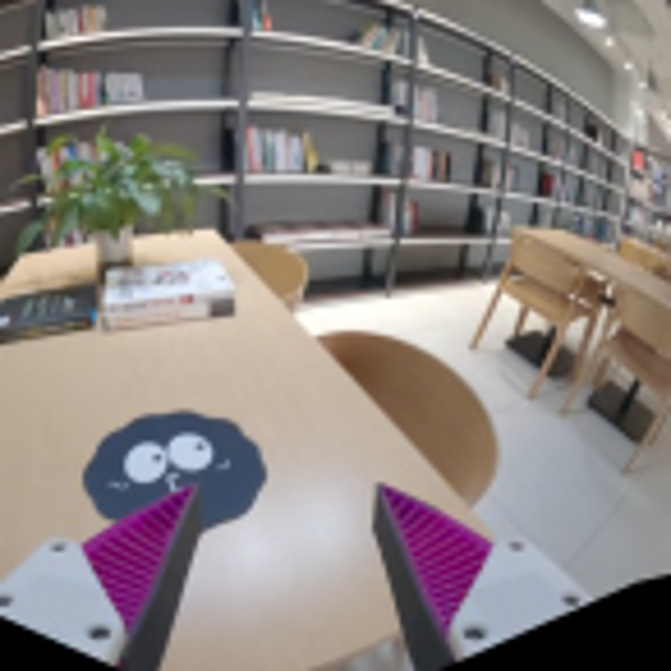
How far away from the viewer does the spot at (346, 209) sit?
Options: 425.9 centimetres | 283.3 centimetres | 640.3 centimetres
283.3 centimetres
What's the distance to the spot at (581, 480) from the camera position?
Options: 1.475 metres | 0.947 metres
1.475 metres
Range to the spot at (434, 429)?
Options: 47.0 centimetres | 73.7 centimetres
73.7 centimetres
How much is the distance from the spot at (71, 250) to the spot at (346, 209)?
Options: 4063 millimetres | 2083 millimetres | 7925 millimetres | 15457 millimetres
2083 millimetres
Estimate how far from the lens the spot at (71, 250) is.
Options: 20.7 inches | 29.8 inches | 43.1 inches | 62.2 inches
43.1 inches
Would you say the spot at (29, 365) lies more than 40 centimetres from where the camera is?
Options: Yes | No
Yes
